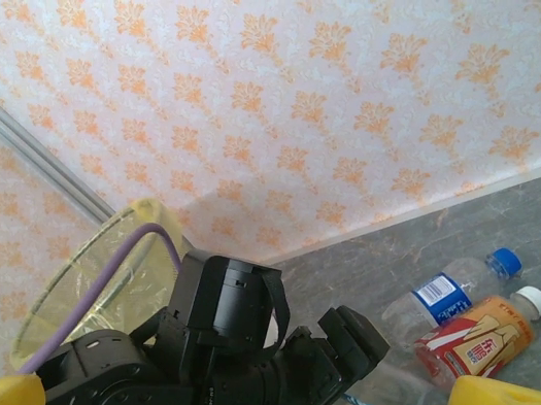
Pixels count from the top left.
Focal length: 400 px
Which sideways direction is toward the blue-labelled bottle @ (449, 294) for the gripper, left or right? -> right
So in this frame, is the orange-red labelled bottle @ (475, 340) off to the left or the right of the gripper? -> right
